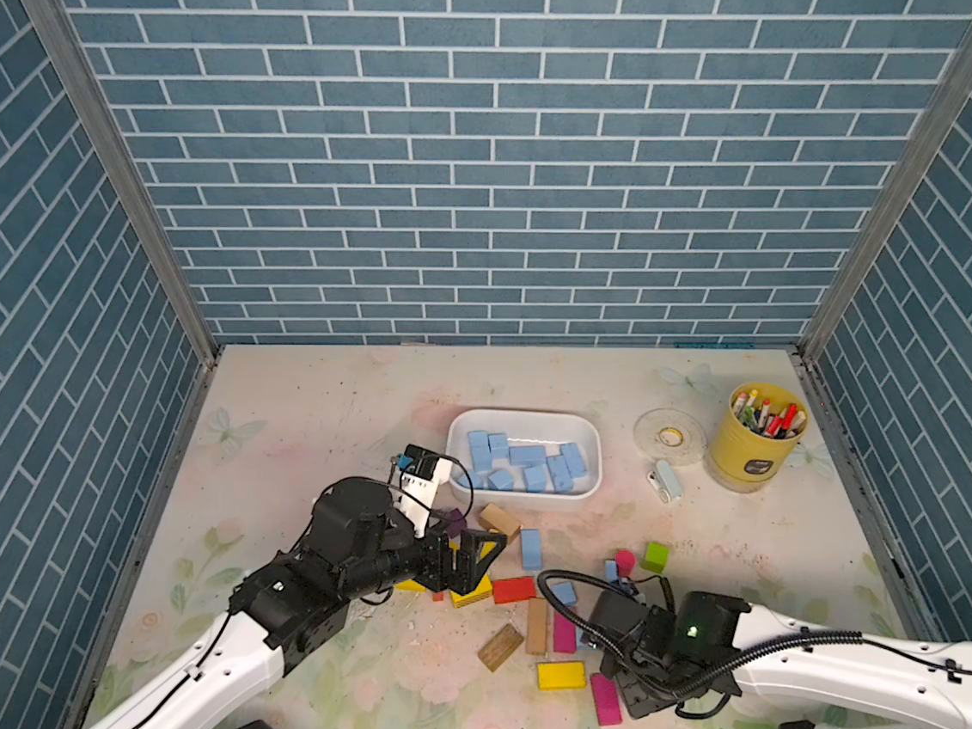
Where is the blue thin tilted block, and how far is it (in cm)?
(561, 480), 103.4 cm
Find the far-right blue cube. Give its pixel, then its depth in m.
(536, 478), 1.029 m
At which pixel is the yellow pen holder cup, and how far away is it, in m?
(761, 425), 0.999 m
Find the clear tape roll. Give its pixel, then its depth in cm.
(675, 437), 110.0 cm
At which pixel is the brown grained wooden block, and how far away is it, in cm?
(499, 647), 85.7 cm
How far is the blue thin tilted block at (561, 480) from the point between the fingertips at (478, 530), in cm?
31.3
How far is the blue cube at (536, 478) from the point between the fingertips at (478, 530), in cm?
29.4
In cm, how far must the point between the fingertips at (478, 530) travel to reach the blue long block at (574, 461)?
34.8
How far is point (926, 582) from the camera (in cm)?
96.3
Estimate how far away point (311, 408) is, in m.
1.141
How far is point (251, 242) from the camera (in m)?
1.083
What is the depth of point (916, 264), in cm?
97.5
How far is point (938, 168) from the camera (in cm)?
93.5
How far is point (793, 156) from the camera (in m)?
0.971
